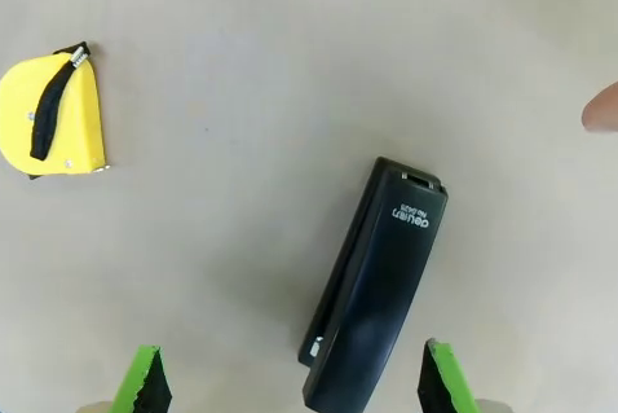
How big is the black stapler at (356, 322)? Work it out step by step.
Real size ≈ 11.6 cm
Endpoints: (320, 412), (418, 171)
Size in pixels = √((418 - 320)² + (412 - 171)²) = 260 px
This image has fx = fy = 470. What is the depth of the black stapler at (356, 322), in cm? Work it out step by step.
Depth = focal length · real size / size in pixels = 470 · 11.6 / 260 = 21.0 cm
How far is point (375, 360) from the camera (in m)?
0.196
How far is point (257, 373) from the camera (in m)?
0.260
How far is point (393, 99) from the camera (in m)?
0.211
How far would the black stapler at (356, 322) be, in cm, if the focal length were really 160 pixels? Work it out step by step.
Depth = focal length · real size / size in pixels = 160 · 11.6 / 260 = 7.1 cm
